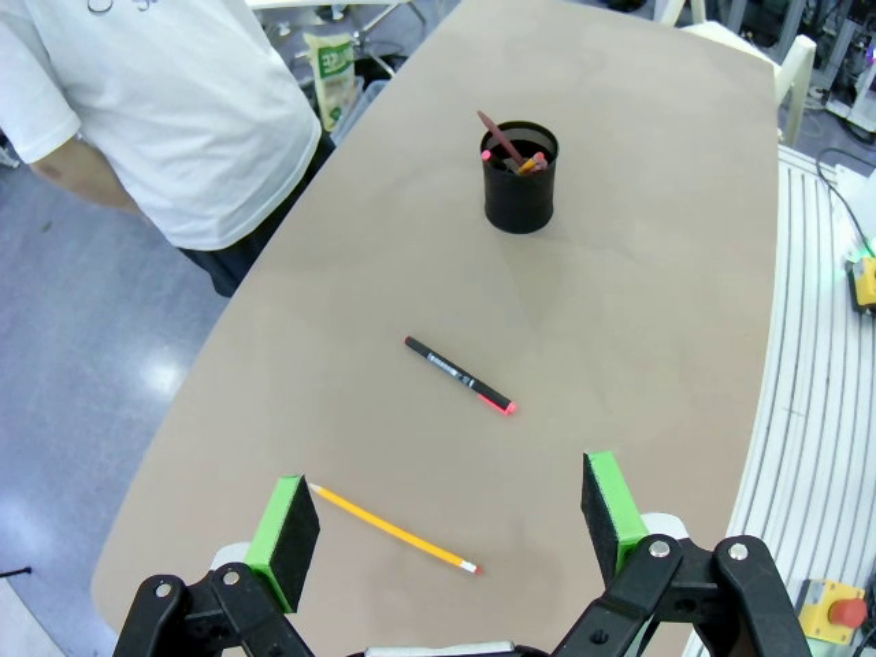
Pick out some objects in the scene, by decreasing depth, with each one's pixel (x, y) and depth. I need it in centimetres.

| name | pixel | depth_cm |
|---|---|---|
| white chair | [793, 75] | 82.3 |
| black marker pen | [485, 392] | 47.8 |
| yellow pencil | [359, 512] | 44.6 |

